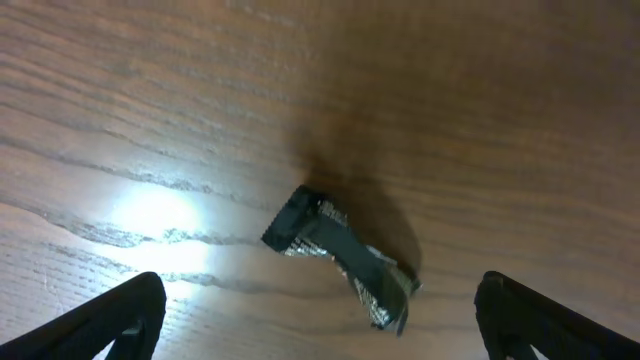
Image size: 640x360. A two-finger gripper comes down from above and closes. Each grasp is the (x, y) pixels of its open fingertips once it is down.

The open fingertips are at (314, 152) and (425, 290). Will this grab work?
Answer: No

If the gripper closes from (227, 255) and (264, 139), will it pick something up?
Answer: No

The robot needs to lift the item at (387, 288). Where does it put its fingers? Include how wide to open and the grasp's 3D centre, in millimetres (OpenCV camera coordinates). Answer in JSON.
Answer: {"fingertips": [[324, 278], [384, 218]], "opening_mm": 41, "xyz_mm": [17, 33, 153]}

